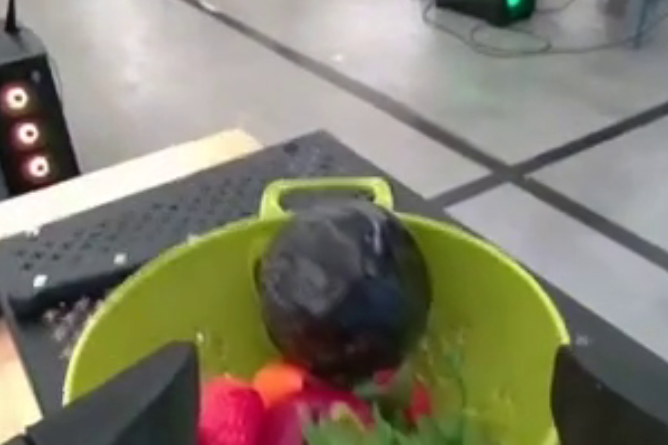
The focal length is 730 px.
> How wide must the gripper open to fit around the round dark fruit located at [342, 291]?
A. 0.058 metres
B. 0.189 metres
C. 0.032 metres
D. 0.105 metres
A
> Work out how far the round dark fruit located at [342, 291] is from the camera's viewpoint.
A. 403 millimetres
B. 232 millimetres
B
